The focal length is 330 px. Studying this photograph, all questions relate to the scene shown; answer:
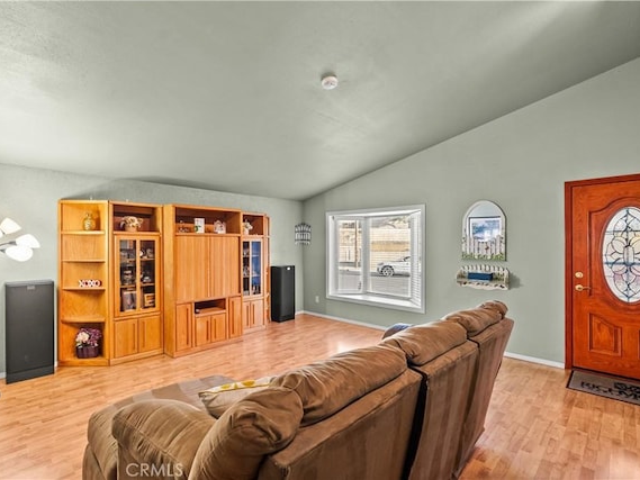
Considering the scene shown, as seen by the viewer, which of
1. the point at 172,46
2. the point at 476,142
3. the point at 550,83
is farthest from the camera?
the point at 476,142

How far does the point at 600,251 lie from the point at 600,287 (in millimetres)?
392

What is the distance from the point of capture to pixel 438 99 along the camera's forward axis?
353cm

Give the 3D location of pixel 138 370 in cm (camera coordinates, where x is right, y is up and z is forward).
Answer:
(-206, -148, 367)

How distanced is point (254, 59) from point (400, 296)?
417 cm

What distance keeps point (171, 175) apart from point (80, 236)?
1308 millimetres

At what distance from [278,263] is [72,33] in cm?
466

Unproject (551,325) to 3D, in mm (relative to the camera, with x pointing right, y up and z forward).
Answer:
(2710, -1000, 3899)

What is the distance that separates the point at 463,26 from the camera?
2479 mm

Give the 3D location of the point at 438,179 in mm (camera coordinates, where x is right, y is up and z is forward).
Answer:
(1707, 883, 4787)

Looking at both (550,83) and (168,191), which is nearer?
(550,83)

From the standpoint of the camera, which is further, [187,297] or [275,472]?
[187,297]

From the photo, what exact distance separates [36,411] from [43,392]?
0.41 meters

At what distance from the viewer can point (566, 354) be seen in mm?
3808

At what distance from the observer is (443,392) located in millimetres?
1562

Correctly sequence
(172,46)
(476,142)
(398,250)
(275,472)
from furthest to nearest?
(398,250)
(476,142)
(172,46)
(275,472)

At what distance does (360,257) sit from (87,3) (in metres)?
4.90

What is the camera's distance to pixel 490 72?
10.5 feet

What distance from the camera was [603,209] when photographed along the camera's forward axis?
3616mm

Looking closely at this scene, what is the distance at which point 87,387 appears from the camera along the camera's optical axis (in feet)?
10.5

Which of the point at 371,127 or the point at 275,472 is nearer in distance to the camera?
the point at 275,472

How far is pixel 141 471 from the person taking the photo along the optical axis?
1154 millimetres

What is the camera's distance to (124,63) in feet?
7.41
